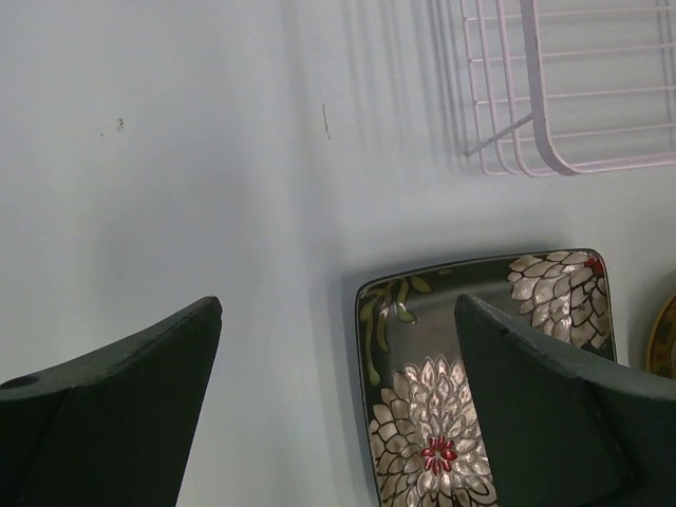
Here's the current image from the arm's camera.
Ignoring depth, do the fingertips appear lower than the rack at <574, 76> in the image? yes
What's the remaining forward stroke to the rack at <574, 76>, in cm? 23.9
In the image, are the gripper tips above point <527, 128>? no
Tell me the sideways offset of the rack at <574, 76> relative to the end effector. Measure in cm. 19.0 to the right
